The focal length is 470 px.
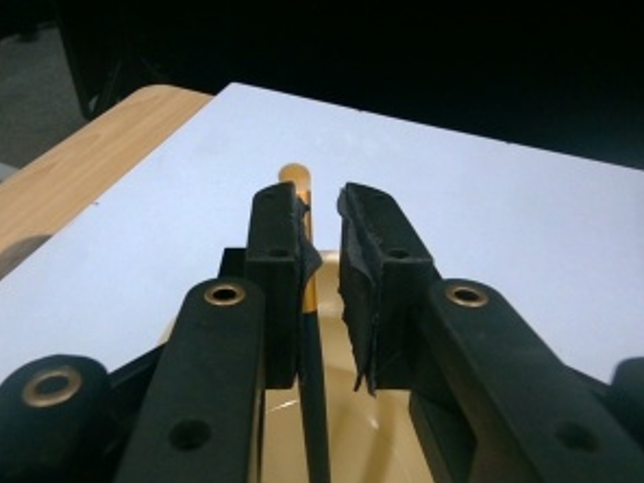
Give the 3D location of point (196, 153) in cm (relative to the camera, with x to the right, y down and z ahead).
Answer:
(-9.6, -6.7, 35.5)

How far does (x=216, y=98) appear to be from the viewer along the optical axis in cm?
41.9

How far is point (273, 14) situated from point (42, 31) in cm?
183.2

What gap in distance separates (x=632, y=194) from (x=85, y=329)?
0.380 meters

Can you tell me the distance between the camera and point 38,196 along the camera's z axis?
1.089 feet

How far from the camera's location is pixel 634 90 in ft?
1.753

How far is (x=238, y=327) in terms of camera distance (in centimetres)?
6.7

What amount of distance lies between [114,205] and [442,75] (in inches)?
20.41

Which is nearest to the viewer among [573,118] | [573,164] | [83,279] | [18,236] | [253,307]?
[253,307]

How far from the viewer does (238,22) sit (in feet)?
3.002

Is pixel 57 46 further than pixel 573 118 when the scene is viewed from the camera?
Yes

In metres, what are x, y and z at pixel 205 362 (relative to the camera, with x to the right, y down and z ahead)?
(-0.015, 0.016, 0.060)

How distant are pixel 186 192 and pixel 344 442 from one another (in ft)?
0.667

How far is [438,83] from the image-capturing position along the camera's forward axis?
680 millimetres

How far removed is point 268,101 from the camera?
1.386 ft

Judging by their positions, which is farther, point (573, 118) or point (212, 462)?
point (573, 118)

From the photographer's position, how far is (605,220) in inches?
13.26

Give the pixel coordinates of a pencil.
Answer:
(305,310)
